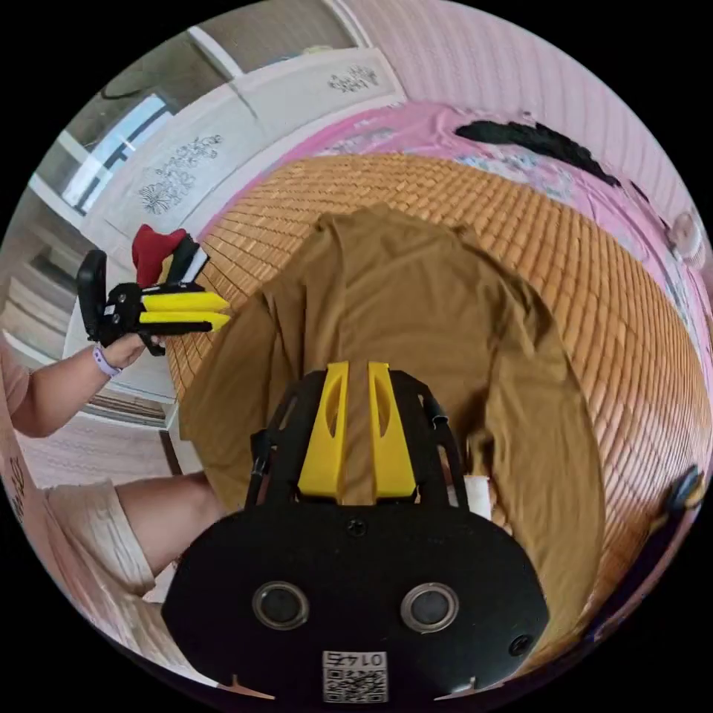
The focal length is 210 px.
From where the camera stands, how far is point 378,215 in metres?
0.295

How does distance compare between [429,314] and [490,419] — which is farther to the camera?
[429,314]

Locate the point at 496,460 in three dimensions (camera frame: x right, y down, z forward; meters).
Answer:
(0.128, 0.089, 0.156)

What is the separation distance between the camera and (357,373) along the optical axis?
0.224 meters

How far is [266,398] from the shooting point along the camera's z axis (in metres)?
0.251

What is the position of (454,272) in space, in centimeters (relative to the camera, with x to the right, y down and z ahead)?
(12.0, -11.5, 22.9)

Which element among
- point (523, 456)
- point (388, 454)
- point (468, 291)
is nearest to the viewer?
point (388, 454)

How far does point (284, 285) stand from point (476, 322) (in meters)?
0.270

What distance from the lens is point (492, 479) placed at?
16.1cm

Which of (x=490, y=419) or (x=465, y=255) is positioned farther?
(x=465, y=255)

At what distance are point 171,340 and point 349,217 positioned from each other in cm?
51.6

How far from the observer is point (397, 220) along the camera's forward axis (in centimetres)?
27.9

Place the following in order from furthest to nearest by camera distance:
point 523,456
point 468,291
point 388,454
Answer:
point 468,291 > point 523,456 > point 388,454

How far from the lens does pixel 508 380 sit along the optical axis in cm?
18.0

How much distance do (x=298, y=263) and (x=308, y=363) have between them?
0.178m

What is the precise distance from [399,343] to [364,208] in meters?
0.273

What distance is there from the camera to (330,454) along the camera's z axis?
68 mm

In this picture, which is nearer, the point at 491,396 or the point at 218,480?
the point at 491,396

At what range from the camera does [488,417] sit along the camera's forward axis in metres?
0.168

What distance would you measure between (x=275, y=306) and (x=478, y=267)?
0.283 metres

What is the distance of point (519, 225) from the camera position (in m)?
0.219

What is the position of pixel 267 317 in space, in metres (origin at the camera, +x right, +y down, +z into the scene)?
(-0.135, -0.070, 0.287)

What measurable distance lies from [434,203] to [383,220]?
96mm
